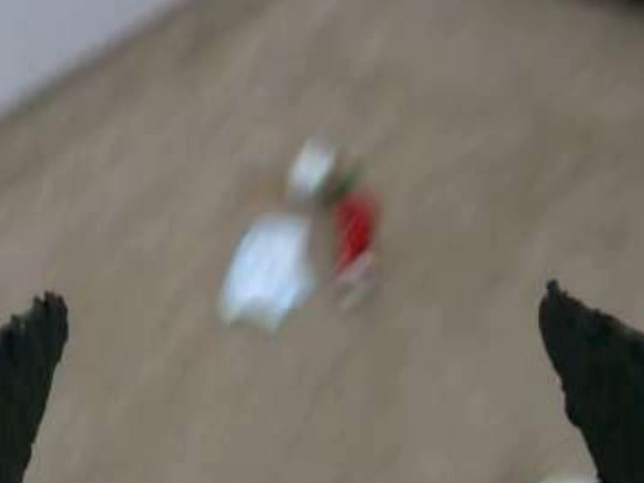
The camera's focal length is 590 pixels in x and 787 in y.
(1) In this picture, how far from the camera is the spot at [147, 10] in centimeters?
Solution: Around 109.9 cm.
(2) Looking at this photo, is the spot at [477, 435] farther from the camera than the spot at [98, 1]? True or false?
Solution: False.
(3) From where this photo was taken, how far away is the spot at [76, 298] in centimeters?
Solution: Around 70.4 cm.
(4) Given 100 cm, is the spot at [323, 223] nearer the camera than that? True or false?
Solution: True.
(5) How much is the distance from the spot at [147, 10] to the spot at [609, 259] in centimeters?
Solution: Around 83.3 cm.
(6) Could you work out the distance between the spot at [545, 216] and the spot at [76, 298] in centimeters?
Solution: Around 64.0 cm.
